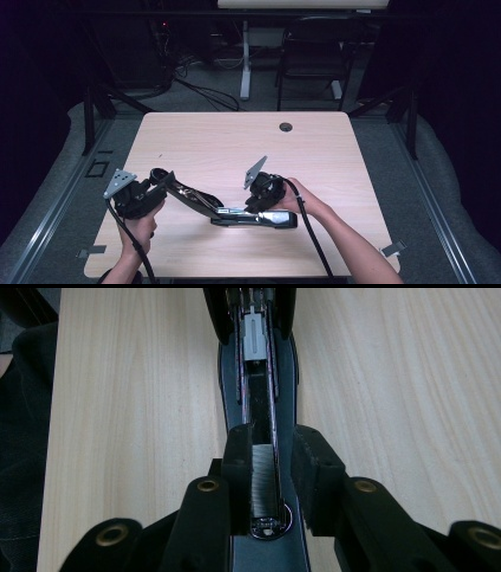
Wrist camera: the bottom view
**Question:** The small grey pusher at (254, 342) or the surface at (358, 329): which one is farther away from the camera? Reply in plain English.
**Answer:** Comparing how far the small grey pusher at (254, 342) and the surface at (358, 329) are from the camera, the farther is the surface at (358, 329).

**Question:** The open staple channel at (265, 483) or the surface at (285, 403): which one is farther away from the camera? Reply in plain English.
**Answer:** Comparing how far the open staple channel at (265, 483) and the surface at (285, 403) are from the camera, the farther is the surface at (285, 403).

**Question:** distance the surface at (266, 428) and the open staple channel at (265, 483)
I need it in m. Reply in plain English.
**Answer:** The estimated distance from the open staple channel at (265, 483) to the surface at (266, 428) is 0.031 metres.

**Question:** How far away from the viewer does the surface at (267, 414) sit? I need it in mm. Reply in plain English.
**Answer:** The depth of the surface at (267, 414) is 135 millimetres.

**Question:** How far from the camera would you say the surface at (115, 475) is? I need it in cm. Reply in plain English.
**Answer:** Relative to the camera, the surface at (115, 475) sits at a depth of 17.2 centimetres.

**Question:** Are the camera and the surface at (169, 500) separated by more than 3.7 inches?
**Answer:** Yes

